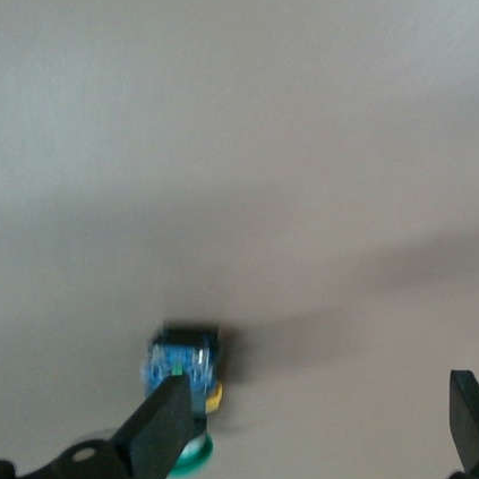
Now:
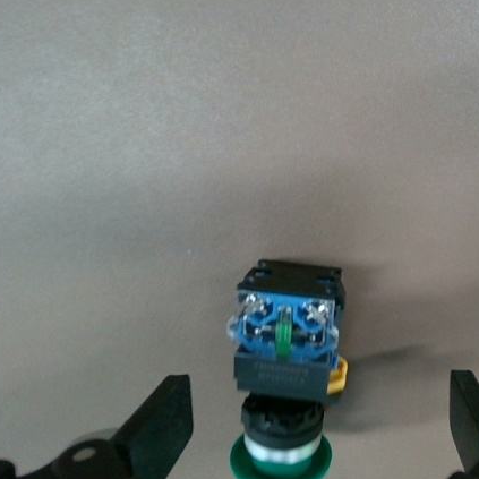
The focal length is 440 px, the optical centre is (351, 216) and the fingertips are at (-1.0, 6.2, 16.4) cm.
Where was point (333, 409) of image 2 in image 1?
[214, 419]
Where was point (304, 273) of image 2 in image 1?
[191, 330]
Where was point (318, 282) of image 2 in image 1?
[200, 336]
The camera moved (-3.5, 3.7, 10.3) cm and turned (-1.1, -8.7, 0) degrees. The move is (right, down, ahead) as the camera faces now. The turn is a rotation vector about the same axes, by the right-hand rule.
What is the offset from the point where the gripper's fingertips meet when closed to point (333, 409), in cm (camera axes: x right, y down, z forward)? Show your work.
In image 1: (214, 419)
Lens distortion: small
With the camera's turn undone = (214, 419) rotated by (1.1, 8.7, 0) degrees = (285, 402)
Disparity in x = 285 - 333 = -48 px
Pixels from centre = 285 - 351 = -66 px
Depth = (focal length * move right - pixels from centre * move ahead) / disparity = (440 * (-3.5) - (-66) * 10.3) / (-48) = (-1540 - (-679.8)) / (-48) = -860.2 / (-48) = 17.9 cm
Right of the camera = (x - centre x) * depth / focal length = (333 - 351) * 17.9 / 440 = -0.7 cm
Down from the camera = (y - centre y) * depth / focal length = (409 - 216) * 17.9 / 440 = 7.9 cm
Offset = (right, down, depth) - fingertips = (-0.7, 7.9, 17.9) - (-1.0, 6.2, 16.4) = (0.3, 1.7, 1.5) cm
If I closed now, would that point be between the fingertips? maybe
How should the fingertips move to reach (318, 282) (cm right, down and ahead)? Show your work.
In image 1: (200, 336)
Lens distortion: small
With the camera's turn undone = (200, 336) rotated by (1.1, 8.7, 0) degrees = (272, 323)
Disparity in x = 272 - 318 = -46 px
Pixels from centre = 272 - 351 = -79 px
Depth = (focal length * move right - pixels from centre * move ahead) / disparity = (440 * (-3.5) - (-79) * 10.3) / (-46) = (-1540 - (-813.7)) / (-46) = -726.3 / (-46) = 15.8 cm
Right of the camera = (x - centre x) * depth / focal length = (318 - 351) * 15.8 / 440 = -1.2 cm
Down from the camera = (y - centre y) * depth / focal length = (282 - 216) * 15.8 / 440 = 2.4 cm
Offset = (right, down, depth) - fingertips = (-1.2, 2.4, 15.8) - (-1.0, 6.2, 16.4) = (-0.2, -3.8, -0.6) cm
If I closed now, would that point be between the fingertips? no
